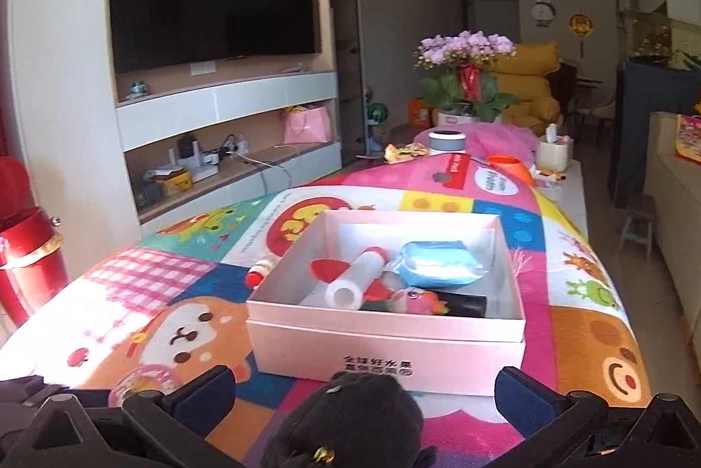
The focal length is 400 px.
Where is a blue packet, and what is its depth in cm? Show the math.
Location: (424, 264)
Edge pixels: (391, 265), (480, 264)
Size in the image = sqrt((480 - 391)^2 + (265 - 264)^2) = 89 px
Real size ≈ 7.8 cm
Depth = focal length * real size / size in the image = 400 * 7.8 / 89 = 35.1 cm
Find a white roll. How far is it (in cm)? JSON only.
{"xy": [344, 293], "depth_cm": 29.5}
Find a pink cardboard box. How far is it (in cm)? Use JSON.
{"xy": [433, 354], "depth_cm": 26.3}
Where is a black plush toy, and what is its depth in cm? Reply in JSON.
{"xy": [359, 427], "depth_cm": 16.4}
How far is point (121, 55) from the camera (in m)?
1.310
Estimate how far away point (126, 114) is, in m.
1.366
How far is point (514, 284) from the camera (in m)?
0.287
